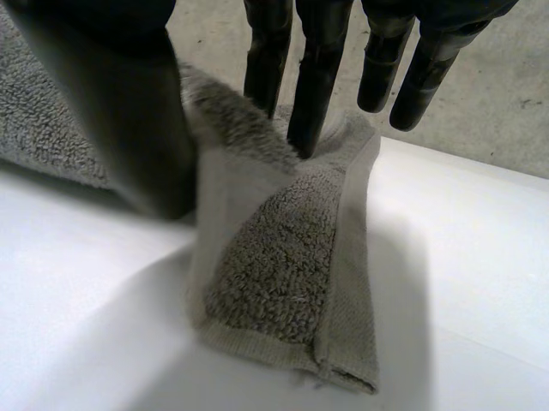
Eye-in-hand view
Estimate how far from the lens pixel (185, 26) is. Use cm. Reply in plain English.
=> From the lens, pixel (185, 26) is about 73.4 cm away.
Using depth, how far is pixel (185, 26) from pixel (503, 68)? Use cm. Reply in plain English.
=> The actual distance between pixel (185, 26) and pixel (503, 68) is close to 61.7 cm.
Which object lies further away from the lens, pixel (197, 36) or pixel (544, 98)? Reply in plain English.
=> Of pixel (197, 36) and pixel (544, 98), the one with the larger depth is pixel (197, 36).
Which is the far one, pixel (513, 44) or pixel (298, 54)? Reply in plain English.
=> Between pixel (298, 54) and pixel (513, 44), the one that lies farther from the camera is pixel (298, 54).
